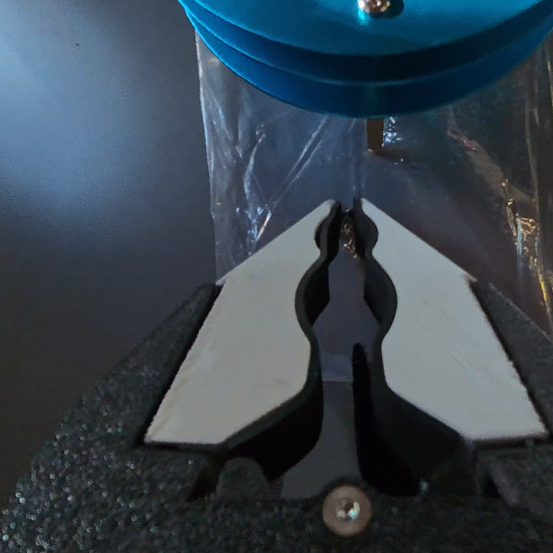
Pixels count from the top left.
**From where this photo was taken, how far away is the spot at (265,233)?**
About 157 millimeters

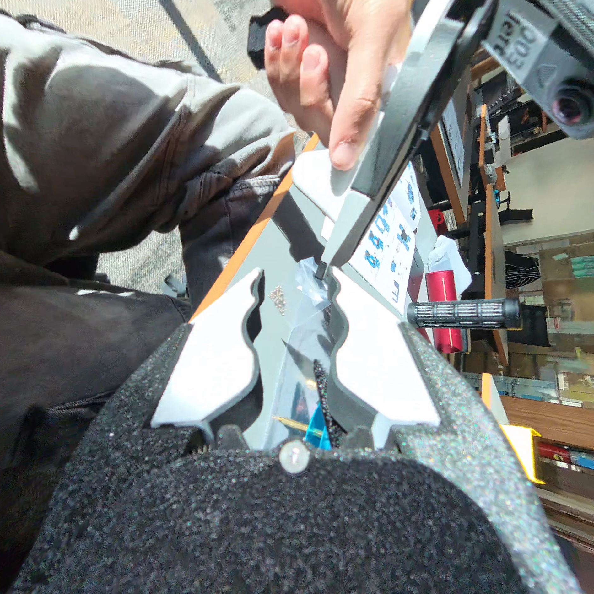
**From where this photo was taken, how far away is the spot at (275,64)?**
About 154 millimeters

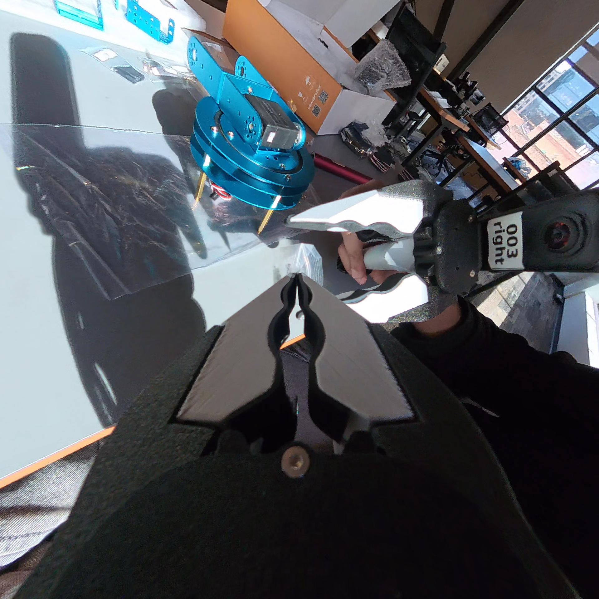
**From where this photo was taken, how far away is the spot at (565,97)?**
About 4208 millimeters

